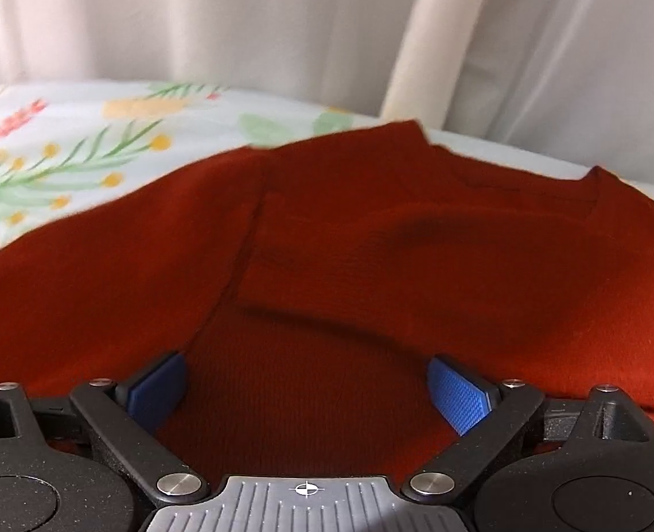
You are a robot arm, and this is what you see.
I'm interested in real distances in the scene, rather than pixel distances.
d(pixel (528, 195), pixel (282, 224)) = 176 millimetres
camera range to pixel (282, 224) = 216 millimetres
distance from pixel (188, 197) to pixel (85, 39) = 247 millimetres
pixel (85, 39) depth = 312 millimetres
